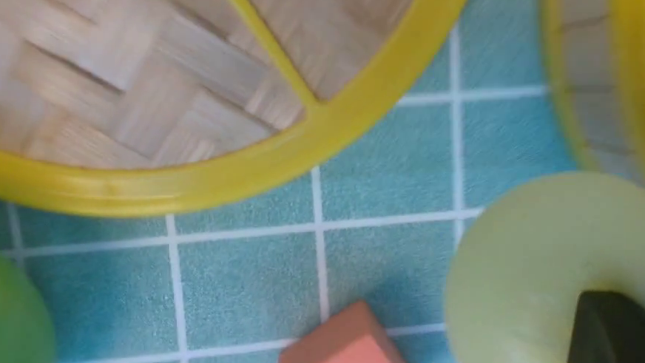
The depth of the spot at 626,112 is 6.5 in.
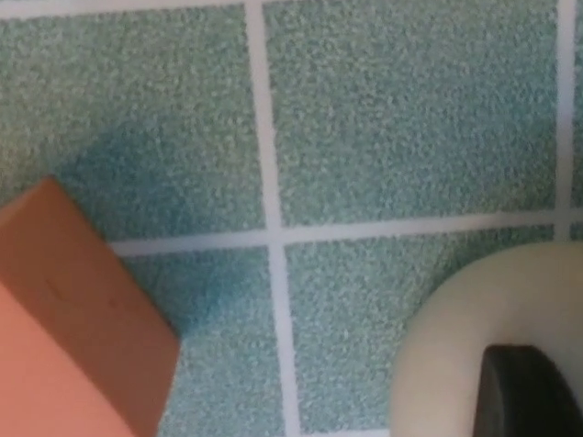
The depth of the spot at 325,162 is 5.2 in.
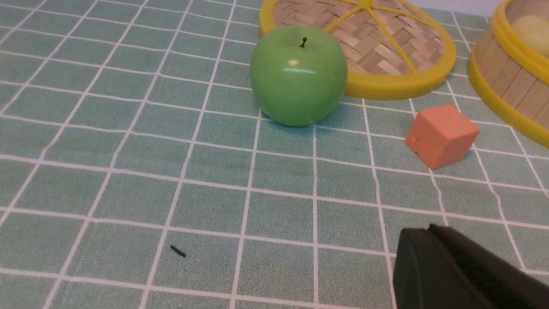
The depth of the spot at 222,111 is 13.1 in.
